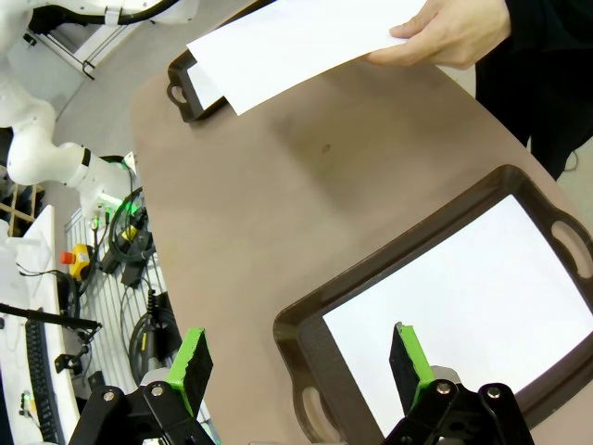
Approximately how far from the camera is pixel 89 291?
86.1 centimetres

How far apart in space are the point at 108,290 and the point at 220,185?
519 millimetres

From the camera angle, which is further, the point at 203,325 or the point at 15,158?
the point at 15,158

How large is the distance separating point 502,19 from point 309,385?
47.2 centimetres

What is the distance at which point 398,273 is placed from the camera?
1.320ft

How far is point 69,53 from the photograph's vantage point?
2.952 m

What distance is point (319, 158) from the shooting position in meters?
0.511

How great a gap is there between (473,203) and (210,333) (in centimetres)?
41.8

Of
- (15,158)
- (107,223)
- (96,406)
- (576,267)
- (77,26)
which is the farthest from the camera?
(77,26)

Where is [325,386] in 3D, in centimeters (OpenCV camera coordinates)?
(3.5, 19.4, 39.1)

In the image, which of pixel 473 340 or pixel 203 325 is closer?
pixel 473 340

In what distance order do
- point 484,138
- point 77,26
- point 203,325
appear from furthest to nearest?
point 77,26
point 203,325
point 484,138

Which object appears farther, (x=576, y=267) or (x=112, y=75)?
(x=112, y=75)

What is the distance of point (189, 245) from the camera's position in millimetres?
560

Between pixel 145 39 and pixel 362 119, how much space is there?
3.643 metres

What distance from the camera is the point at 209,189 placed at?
58.2 centimetres

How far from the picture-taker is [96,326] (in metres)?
0.692

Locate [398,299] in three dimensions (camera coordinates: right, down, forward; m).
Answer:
(0.123, 0.083, 0.392)

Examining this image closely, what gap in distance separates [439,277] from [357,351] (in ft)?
0.445

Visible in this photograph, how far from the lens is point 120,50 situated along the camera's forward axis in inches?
126.30

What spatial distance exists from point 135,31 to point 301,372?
171.50 inches

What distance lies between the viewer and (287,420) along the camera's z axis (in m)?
0.400

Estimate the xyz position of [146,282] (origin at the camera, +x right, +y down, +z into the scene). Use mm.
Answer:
(-366, 121, 750)
